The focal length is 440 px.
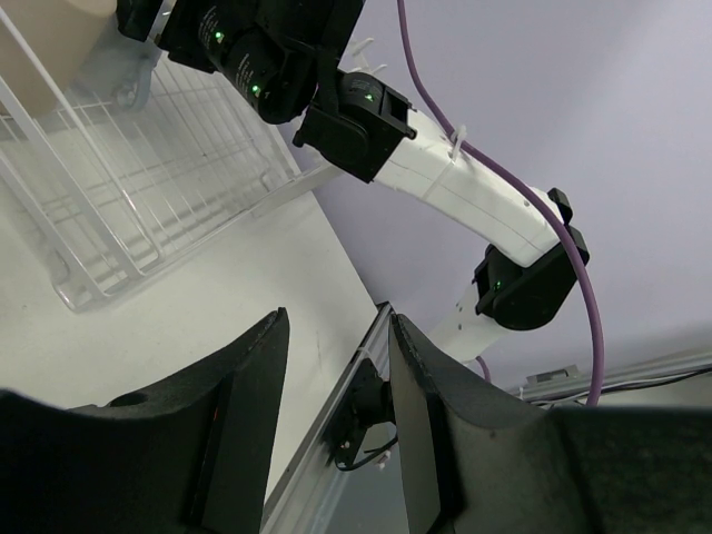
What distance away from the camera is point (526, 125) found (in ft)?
2.36

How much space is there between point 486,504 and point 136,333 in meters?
0.46

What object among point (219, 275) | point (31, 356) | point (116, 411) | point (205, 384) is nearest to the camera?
point (116, 411)

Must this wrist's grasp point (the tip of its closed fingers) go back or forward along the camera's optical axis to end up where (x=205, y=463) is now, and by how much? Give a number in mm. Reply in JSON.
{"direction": "back", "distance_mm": 77}

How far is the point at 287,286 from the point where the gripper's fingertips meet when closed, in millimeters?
541

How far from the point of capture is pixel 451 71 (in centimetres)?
72.2

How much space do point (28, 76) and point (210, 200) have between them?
27.4 centimetres

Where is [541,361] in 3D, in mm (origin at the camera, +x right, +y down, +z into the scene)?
(394, 192, 914)

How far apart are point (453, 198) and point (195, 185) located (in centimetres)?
37.0

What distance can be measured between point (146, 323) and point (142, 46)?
0.27m

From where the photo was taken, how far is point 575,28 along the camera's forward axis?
645mm

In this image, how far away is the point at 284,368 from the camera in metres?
0.14

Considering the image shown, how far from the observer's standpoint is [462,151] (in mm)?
374

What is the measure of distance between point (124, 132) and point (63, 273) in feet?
0.66

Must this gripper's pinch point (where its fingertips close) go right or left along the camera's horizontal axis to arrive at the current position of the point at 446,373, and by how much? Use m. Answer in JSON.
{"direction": "right", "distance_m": 0.025}

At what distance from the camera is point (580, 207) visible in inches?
29.44

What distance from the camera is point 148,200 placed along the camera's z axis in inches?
20.22

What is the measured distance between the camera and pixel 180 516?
69mm

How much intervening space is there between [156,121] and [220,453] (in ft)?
1.92

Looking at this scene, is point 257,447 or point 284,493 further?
point 284,493

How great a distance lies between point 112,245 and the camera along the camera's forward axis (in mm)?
358

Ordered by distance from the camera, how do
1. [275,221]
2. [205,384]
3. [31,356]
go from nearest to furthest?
[205,384] → [31,356] → [275,221]

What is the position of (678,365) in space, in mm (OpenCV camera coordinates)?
(590, 174, 785)

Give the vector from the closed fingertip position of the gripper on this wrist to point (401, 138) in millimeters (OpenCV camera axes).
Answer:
(42, -120, 190)

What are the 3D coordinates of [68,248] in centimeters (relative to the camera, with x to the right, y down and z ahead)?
(-25.0, -1.9, 37.6)

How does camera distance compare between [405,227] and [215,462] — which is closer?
[215,462]
